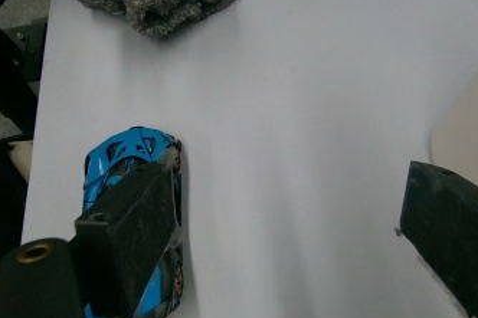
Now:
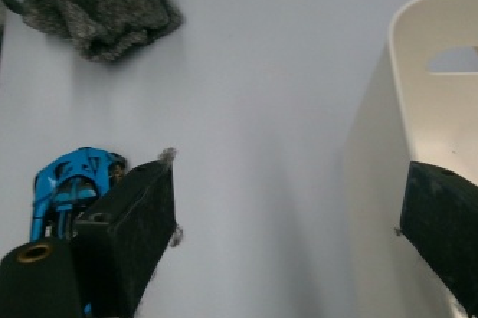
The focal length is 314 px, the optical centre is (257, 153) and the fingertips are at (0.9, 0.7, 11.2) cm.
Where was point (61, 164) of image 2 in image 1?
[112, 145]
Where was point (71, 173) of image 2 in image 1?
[124, 154]
